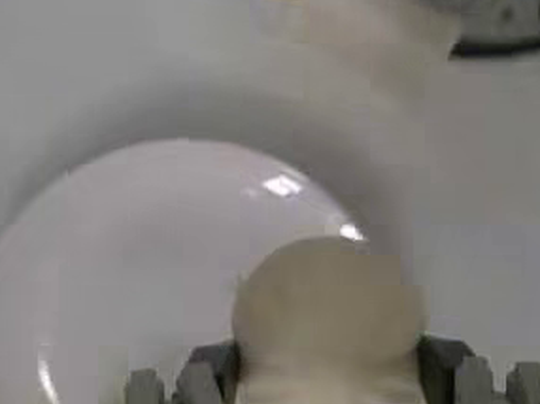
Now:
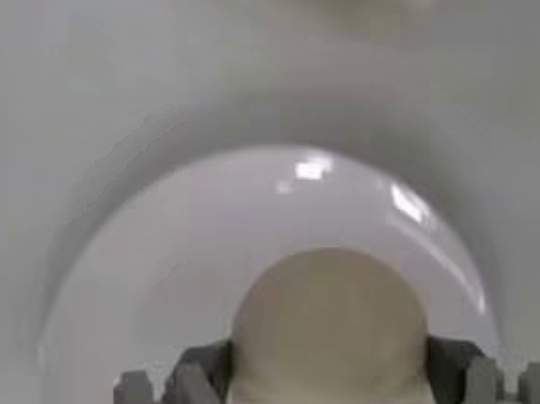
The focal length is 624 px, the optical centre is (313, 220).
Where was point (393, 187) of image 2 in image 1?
[350, 225]
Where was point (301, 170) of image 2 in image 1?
[271, 183]
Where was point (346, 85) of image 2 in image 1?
[336, 121]
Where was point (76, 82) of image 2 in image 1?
[102, 33]
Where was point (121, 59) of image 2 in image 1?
[149, 28]
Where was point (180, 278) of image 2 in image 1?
[135, 237]
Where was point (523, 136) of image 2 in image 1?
[470, 217]
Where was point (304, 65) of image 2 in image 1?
[307, 90]
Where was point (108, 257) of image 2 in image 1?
[78, 199]
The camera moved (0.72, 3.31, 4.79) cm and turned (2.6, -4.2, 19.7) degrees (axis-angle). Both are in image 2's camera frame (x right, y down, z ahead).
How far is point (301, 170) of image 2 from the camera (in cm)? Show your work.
Same point in image 1: (271, 183)
Lens distortion: small
With the camera's turn undone = (271, 183) rotated by (-2.6, 4.2, -19.7) degrees = (311, 219)
Disparity in y = 219 - 170 = 49 px
Pixels from centre = 219 - 220 = -1 px
Depth = (focal length * move down - pixels from centre * move ahead) / disparity = (624 * 3.31 - (-1) * 4.79) / 49 = (2065.44 - (-4.79)) / 49 = 2070.23 / 49 = 42.2 cm
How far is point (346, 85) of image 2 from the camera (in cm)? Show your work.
Same point in image 1: (336, 121)
Lens distortion: small
With the camera's turn undone = (336, 121) rotated by (-2.6, 4.2, -19.7) degrees = (351, 139)
Disparity in y = 139 - 85 = 54 px
Pixels from centre = 139 - 220 = -81 px
Depth = (focal length * move down - pixels from centre * move ahead) / disparity = (624 * 3.31 - (-81) * 4.79) / 54 = (2065.44 - (-387.99)) / 54 = 2453.43 / 54 = 45.4 cm
